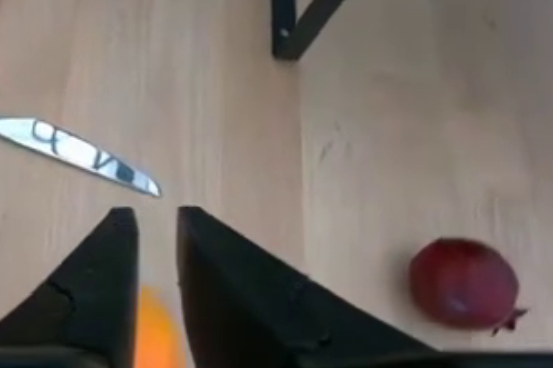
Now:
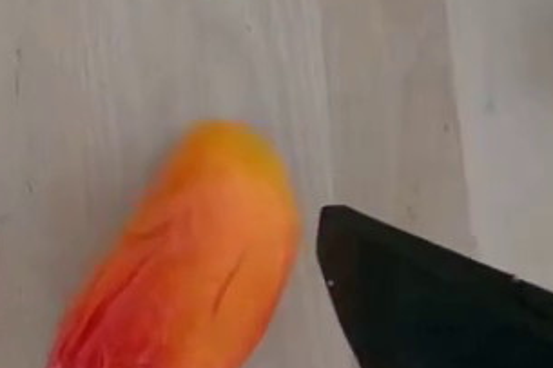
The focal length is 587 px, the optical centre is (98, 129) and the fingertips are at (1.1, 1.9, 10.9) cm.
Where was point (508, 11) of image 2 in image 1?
[343, 248]
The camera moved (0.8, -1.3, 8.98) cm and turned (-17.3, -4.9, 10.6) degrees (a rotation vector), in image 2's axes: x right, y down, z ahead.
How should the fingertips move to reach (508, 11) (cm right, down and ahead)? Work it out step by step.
Same point in image 1: (343, 248)
Lens distortion: small
Corrected for the turn = (343, 248) rotated by (17.3, 4.9, -10.6) degrees = (405, 17)
Shift in x = 405 - 508 = -103 px
Pixels from centre = 405 - 98 = 307 px
Depth = (focal length * move right - pixels from centre * move ahead) / shift = (587 * 0.8 - 307 * 8.98) / (-103) = (469.6 - 2756.86) / (-103) = -2287.26 / (-103) = 22.2 cm
Right of the camera ~ 15.7 cm
Down from the camera ~ -4.5 cm
Offset = (right, down, depth) - fingertips = (15.7, -4.5, 22.2) - (1.1, 1.9, 10.9) = (14.6, -6.4, 11.3) cm
If I closed now, would that point be between the fingertips? no
